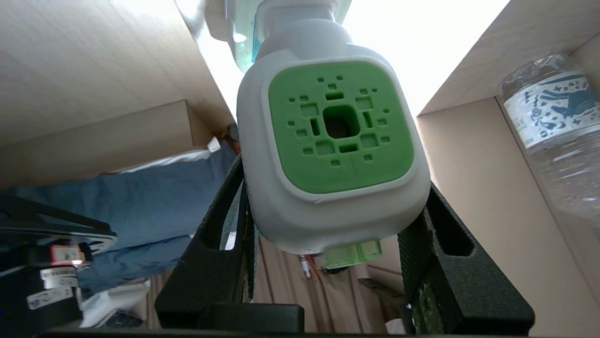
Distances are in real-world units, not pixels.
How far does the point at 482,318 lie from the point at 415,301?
22 millimetres

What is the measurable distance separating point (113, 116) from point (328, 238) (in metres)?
1.739

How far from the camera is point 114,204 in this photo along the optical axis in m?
1.338

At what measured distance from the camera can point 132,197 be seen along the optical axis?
1347 mm

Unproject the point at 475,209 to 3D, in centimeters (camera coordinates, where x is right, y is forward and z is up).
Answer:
(20.3, 34.2, -4.3)

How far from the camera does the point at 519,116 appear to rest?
32.9 centimetres

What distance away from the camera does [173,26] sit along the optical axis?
3.575ft

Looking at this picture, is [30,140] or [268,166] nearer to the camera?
[268,166]

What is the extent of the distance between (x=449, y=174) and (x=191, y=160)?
1243 millimetres

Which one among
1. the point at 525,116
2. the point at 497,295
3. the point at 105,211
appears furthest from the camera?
the point at 105,211

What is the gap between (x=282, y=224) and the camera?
73 mm

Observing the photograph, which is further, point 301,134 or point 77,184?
point 77,184

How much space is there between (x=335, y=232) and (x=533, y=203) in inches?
14.91

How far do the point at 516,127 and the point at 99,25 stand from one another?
4.008ft

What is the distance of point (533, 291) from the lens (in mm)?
319

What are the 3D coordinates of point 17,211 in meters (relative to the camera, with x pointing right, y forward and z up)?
(-0.250, 0.268, -0.035)

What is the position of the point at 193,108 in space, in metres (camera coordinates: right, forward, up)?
(-0.560, 1.619, 0.339)

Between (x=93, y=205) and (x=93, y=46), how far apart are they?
673mm

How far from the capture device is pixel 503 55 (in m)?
0.280

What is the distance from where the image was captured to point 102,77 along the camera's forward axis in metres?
1.246

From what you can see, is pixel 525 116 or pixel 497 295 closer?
pixel 497 295

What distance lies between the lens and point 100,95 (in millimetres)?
1339

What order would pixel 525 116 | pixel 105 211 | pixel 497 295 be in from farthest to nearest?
pixel 105 211 > pixel 525 116 > pixel 497 295
